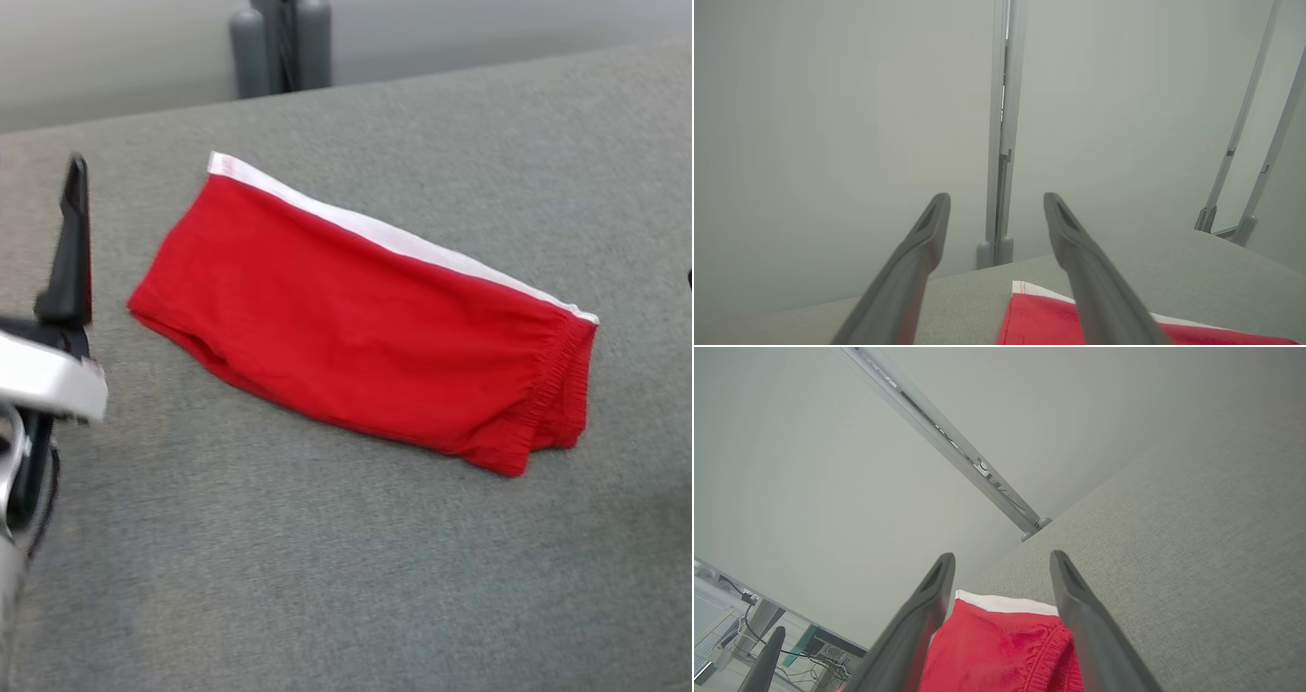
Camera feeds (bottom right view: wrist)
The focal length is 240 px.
Is the surface at x=1148, y=363 or is the surface at x=806, y=421 the farther one from the camera?
=> the surface at x=806, y=421
Is the surface at x=820, y=515 or is the surface at x=1117, y=388 the farther one from the camera?
=> the surface at x=820, y=515
Is the surface at x=1203, y=659 or is the surface at x=1148, y=376 the farther one from the camera?
=> the surface at x=1148, y=376
